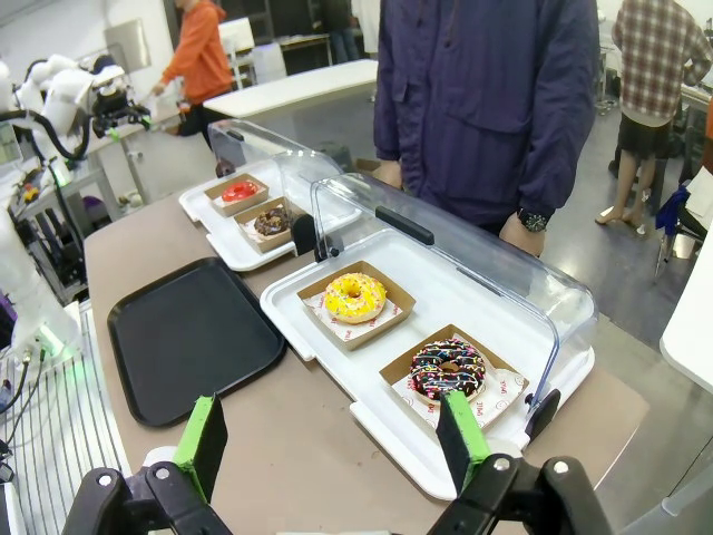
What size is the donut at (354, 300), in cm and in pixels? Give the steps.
Actual size ≈ 9.1 cm
Edge pixels: (325, 298), (386, 298)
Apparent size = 386 - 325 = 61 px
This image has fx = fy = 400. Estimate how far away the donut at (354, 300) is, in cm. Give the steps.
Depth = focal length * actual size / apparent size = 400 * 9.1 / 61 = 59.7 cm
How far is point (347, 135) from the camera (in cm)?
308.1
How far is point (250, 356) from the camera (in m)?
0.578
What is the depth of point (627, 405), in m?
0.427
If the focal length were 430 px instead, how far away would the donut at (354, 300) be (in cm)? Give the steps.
Depth = focal length * actual size / apparent size = 430 * 9.1 / 61 = 64.1 cm
